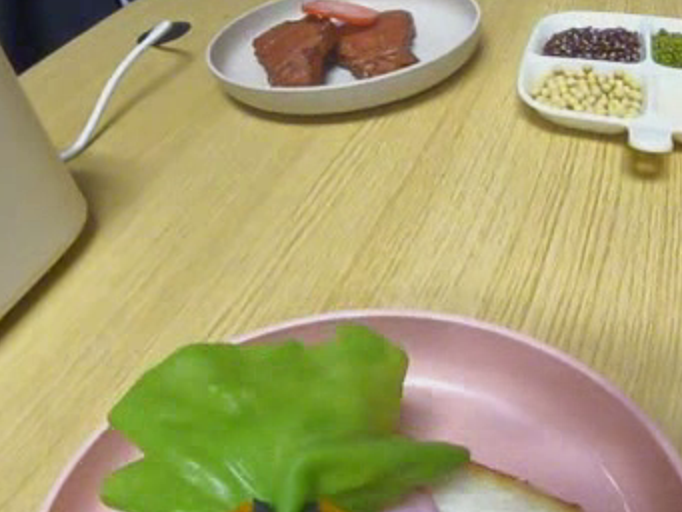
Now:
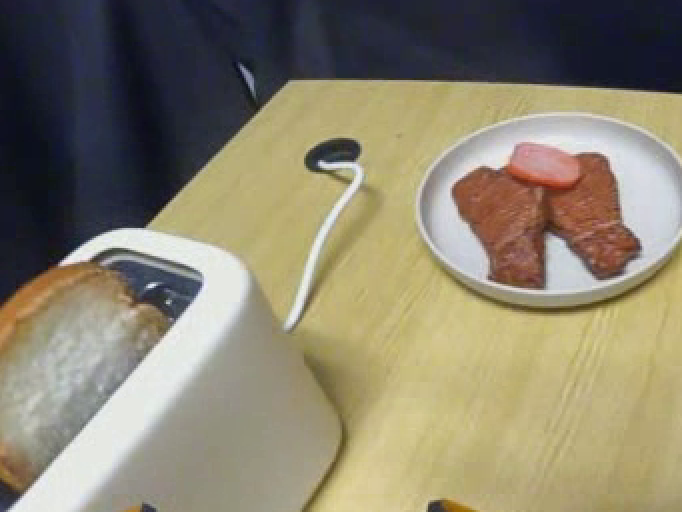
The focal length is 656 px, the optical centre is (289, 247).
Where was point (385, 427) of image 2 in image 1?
[134, 220]
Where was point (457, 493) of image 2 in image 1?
[188, 275]
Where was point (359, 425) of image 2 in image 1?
[109, 219]
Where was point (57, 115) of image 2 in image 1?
out of view
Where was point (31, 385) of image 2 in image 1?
out of view
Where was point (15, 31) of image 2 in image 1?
out of view
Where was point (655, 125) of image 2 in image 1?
out of view
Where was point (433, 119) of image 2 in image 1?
[263, 5]
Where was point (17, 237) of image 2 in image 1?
out of view
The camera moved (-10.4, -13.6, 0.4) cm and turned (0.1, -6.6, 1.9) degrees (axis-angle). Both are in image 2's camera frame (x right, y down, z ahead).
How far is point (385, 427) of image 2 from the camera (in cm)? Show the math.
In image 1: (134, 220)
Lens distortion: too large to triangulate
Estimated depth ≈ 37.4 cm
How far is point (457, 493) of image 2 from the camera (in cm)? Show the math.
In image 1: (188, 275)
Lens distortion: too large to triangulate
Estimated depth ≈ 32.3 cm
